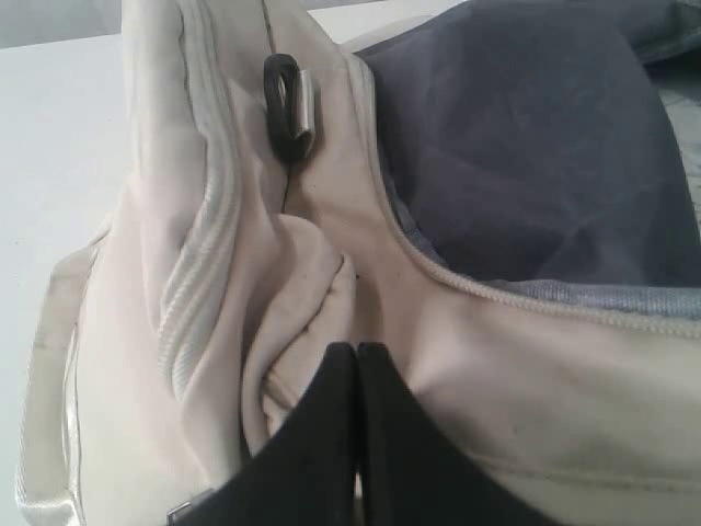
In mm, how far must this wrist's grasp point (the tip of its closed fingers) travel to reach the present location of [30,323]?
265

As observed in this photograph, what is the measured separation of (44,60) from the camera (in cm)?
61.1

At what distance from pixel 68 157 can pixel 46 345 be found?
0.222 m

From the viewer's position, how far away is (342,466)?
7.3cm

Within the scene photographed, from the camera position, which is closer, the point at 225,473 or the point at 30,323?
the point at 225,473

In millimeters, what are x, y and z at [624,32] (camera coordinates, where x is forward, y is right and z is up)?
(311, 158, 118)

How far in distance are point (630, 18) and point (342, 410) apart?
0.319 metres

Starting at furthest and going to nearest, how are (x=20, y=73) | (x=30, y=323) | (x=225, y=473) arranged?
(x=20, y=73) → (x=30, y=323) → (x=225, y=473)

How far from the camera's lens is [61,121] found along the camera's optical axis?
48.9cm

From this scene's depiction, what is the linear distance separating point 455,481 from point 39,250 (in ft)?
1.166

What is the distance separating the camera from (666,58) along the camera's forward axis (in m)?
0.318

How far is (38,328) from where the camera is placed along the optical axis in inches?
10.70

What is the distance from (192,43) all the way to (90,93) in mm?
398

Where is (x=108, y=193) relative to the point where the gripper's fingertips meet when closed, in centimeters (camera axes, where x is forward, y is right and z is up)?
(27.5, -17.6, 6.5)

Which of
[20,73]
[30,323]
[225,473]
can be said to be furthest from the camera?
[20,73]

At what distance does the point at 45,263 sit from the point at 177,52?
0.220 m

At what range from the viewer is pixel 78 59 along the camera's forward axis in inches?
23.86

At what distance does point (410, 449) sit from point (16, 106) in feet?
1.874

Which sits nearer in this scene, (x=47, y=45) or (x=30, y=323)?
(x=30, y=323)

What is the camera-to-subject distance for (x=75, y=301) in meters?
0.285

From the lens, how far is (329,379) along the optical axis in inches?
3.81

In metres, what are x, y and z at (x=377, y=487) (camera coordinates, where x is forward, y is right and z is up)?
(0.067, 0.004, -0.031)

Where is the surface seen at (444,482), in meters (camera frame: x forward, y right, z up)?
(0.068, 0.012, -0.030)

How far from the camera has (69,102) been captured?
1.703 ft

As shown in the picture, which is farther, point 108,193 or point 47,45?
point 47,45
